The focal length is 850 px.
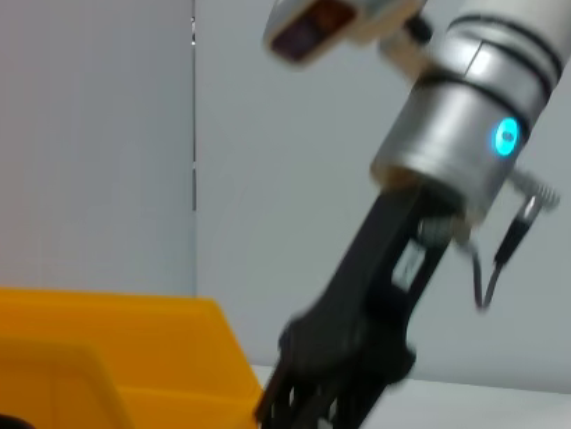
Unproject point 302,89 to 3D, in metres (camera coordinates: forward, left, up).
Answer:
(0.840, -0.017, 0.123)

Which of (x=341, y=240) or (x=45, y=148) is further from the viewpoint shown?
(x=341, y=240)

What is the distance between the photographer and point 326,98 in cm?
83.3

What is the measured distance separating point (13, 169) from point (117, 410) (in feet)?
0.933

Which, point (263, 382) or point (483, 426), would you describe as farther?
point (263, 382)

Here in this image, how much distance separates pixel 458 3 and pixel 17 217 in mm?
437

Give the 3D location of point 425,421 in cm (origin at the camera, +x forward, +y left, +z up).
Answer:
(67.7, -11.2, -16.6)

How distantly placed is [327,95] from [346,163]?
2.72 inches

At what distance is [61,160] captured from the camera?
2.223 feet

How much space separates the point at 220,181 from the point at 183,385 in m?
0.373

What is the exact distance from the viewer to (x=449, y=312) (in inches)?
31.83

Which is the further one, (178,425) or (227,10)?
(227,10)

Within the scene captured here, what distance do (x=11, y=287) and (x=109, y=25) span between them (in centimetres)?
24.9

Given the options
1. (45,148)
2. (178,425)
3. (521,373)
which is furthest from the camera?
(521,373)

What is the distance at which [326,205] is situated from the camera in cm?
84.0

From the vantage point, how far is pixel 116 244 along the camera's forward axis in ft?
2.472

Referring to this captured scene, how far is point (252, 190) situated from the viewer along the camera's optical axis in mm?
865

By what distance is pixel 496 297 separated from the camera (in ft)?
2.605

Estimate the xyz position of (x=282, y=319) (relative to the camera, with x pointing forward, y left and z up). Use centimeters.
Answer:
(86.4, 0.4, -10.8)

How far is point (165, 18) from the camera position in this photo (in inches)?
32.44

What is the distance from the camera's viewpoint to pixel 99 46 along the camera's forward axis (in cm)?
72.4

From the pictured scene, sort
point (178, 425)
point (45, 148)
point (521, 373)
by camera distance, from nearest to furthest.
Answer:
point (178, 425) → point (45, 148) → point (521, 373)

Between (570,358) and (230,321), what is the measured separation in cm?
33.5
